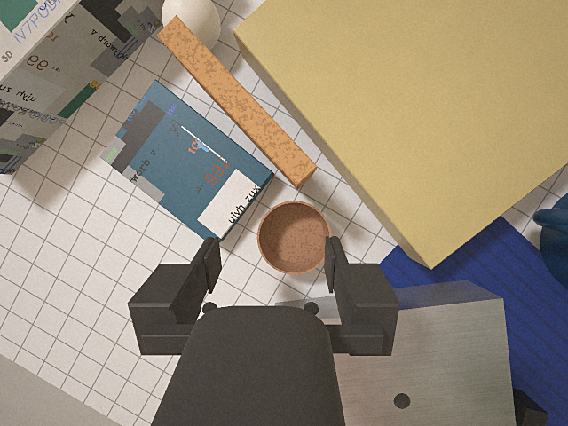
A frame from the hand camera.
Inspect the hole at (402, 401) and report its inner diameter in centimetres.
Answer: 1 cm.
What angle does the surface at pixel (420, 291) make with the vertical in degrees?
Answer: 0 deg.
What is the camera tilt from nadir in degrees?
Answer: 4 deg.
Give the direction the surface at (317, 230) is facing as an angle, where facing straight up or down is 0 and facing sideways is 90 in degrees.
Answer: 1 deg.
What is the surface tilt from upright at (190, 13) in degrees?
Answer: 66 deg.
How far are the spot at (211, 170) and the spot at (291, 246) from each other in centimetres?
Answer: 9 cm.
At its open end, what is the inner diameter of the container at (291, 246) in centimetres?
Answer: 5 cm.
